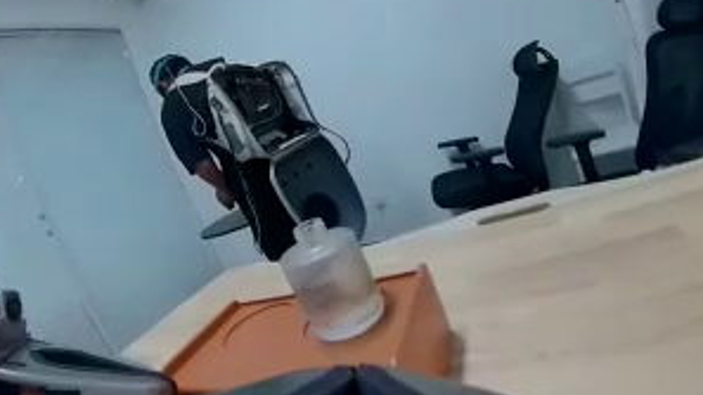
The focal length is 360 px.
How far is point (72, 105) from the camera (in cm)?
195.2
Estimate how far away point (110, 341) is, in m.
1.82
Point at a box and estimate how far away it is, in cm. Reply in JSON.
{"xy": [299, 339], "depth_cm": 30.6}
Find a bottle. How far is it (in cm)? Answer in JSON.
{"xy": [330, 275], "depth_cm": 27.3}
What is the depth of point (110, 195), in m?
2.08
